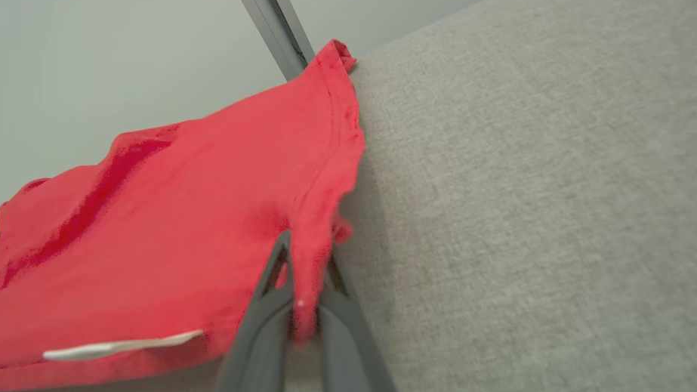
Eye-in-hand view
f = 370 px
Can you tell me which is farther away, the spot at pixel (x=532, y=18) or the spot at pixel (x=515, y=131)? Answer: It would be the spot at pixel (x=532, y=18).
Can you tell me which is farther away, the spot at pixel (x=418, y=158) or the spot at pixel (x=527, y=156)? Answer: It would be the spot at pixel (x=418, y=158).
Can you tell me which is farther away, the spot at pixel (x=198, y=42) or the spot at pixel (x=626, y=202)? Answer: It would be the spot at pixel (x=198, y=42).
Could you estimate how far the spot at pixel (x=177, y=29) is from the camera? Answer: It's roughly 56.8 centimetres from the lens.
